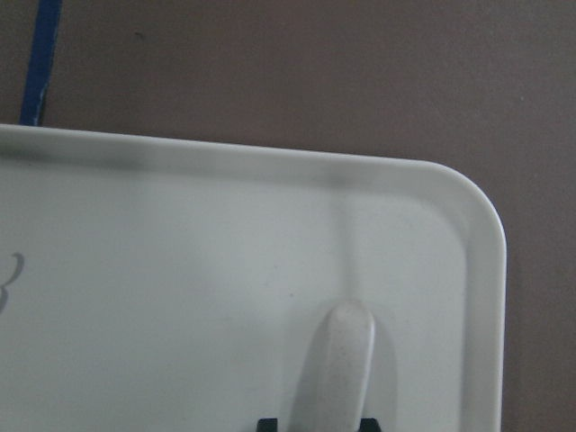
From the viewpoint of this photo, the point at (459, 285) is seven inches away.
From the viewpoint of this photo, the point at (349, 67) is seven inches away.
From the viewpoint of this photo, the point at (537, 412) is six inches away.
